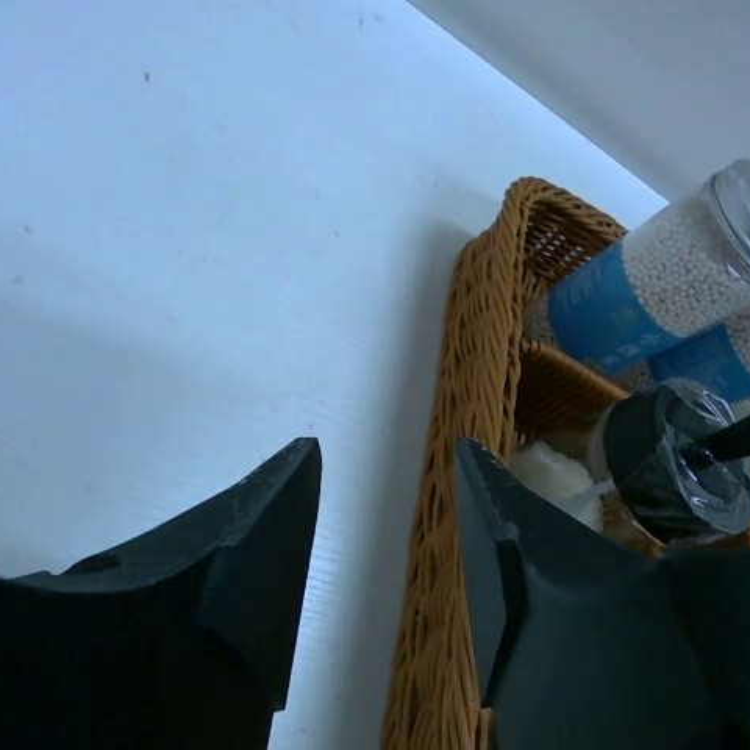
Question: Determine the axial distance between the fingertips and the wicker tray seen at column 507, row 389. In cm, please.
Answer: About 9 cm

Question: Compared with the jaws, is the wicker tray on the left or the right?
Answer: Right

